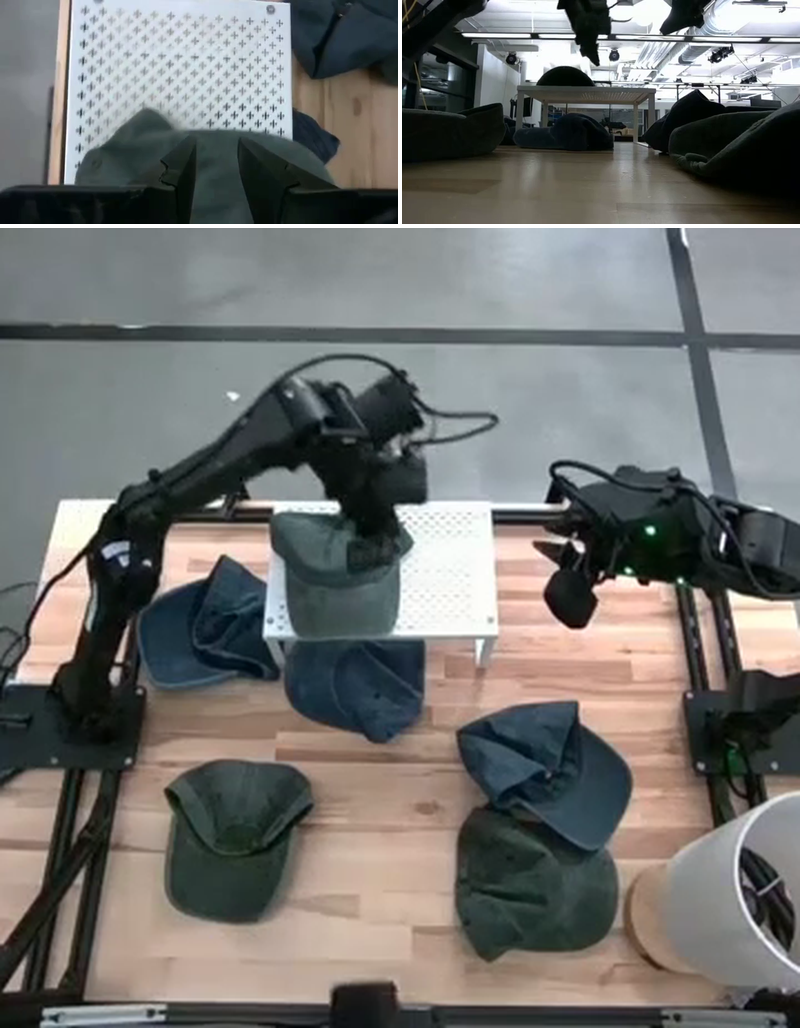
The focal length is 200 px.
Question: For this image, determine the depth of the crown at (215, 164). (Unit: m)
Answer: About 0.184m

Question: Vertically, in the gripper's view, how far is the crown at (215, 164) from the jaws' center line? (Unit: m)
Answer: Down by 0.051m

